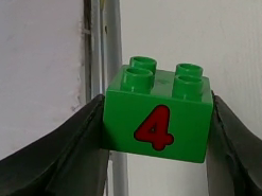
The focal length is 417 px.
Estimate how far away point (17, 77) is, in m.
0.411
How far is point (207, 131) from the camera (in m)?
0.122
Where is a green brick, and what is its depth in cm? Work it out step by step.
Location: (156, 111)
Endpoints: (105, 100), (210, 115)
Size in the image = sqrt((210 - 105)^2 + (115 - 100)^2) = 106 px
True size ≈ 3.1 cm
Depth = focal length * true size / size in the image = 417 * 3.1 / 106 = 12.2 cm
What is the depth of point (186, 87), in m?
0.127
